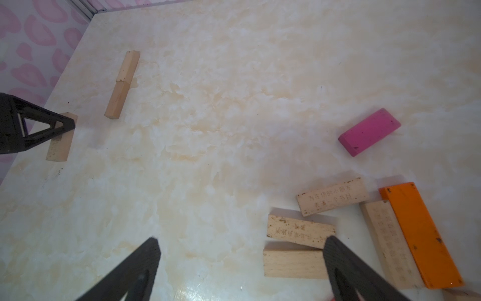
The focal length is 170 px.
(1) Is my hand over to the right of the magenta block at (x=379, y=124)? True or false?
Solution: false
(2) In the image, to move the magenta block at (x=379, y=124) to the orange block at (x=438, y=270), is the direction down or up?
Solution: down
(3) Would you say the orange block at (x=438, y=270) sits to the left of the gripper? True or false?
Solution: false
